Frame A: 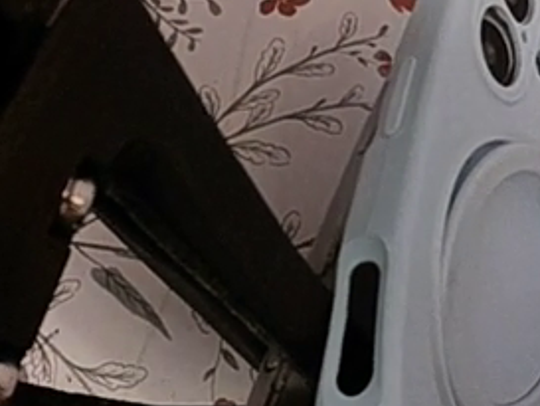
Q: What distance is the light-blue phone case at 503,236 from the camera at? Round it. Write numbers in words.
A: eleven centimetres
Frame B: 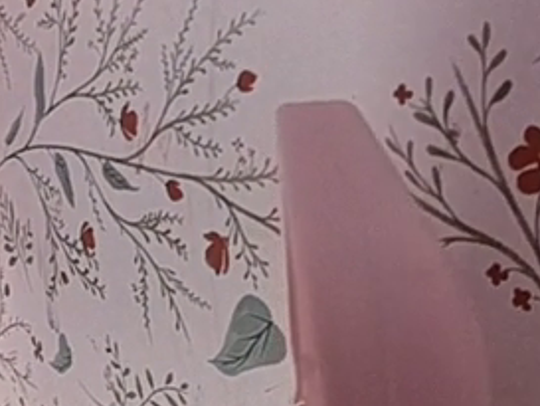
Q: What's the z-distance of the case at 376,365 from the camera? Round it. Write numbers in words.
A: four centimetres
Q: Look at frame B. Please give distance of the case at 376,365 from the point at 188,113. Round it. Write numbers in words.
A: fifteen centimetres
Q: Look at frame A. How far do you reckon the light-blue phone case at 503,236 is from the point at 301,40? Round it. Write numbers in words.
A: eleven centimetres
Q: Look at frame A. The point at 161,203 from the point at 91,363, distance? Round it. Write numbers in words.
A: ten centimetres
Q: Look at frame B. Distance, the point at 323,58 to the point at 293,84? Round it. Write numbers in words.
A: one centimetre
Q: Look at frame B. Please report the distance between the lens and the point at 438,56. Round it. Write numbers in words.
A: twelve centimetres
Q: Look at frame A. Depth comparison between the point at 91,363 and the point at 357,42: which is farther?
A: the point at 357,42
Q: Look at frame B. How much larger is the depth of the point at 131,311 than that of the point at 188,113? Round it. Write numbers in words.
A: four centimetres
